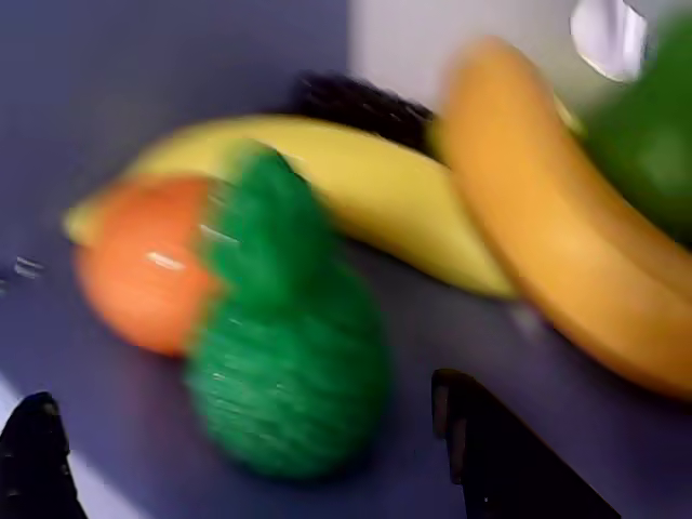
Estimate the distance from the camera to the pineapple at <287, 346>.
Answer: 167 mm
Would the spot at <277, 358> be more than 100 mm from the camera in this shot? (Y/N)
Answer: Y
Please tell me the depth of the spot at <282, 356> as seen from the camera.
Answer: 166 mm
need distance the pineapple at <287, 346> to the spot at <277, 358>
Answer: 4 mm
